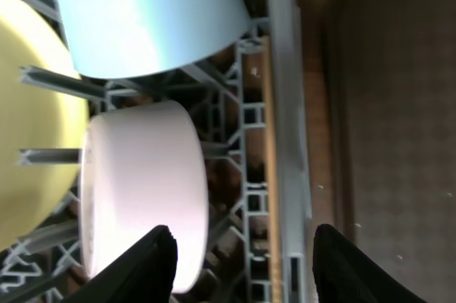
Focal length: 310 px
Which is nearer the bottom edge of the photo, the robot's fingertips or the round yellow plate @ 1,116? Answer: the robot's fingertips
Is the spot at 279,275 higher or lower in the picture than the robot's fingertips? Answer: lower
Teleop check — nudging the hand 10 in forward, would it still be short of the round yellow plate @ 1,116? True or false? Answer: false
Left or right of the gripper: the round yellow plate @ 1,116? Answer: left
